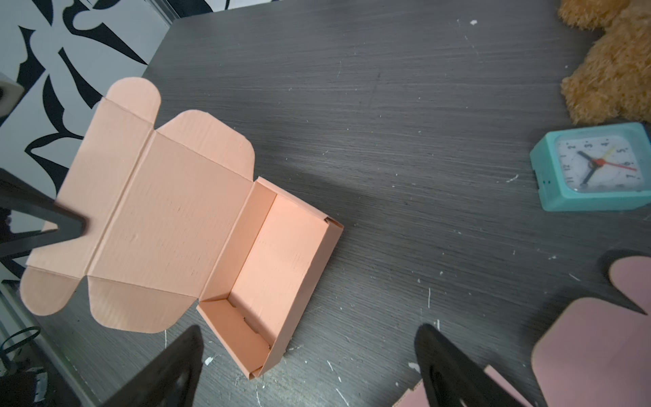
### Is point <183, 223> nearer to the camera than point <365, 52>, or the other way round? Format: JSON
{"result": "point <183, 223>"}

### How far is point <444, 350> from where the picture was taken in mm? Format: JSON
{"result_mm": 76}

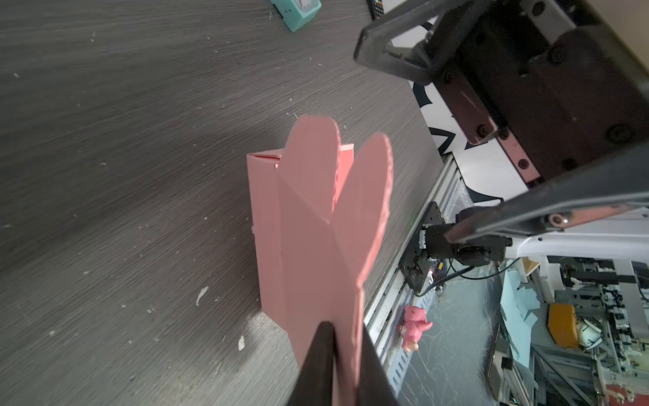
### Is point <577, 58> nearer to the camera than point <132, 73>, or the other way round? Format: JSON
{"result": "point <577, 58>"}

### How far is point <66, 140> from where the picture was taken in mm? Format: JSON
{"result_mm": 192}

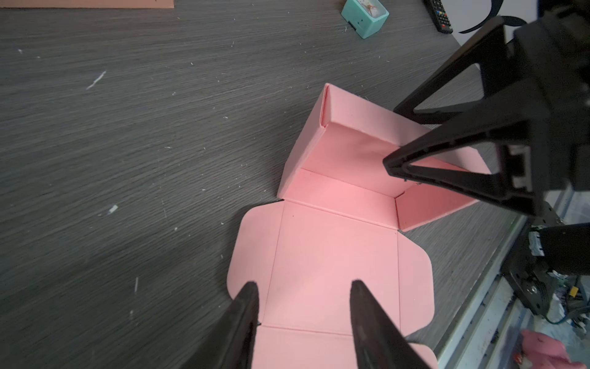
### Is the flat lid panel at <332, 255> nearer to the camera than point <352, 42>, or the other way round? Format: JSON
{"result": "flat lid panel at <332, 255>"}

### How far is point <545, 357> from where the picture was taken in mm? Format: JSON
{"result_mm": 217}

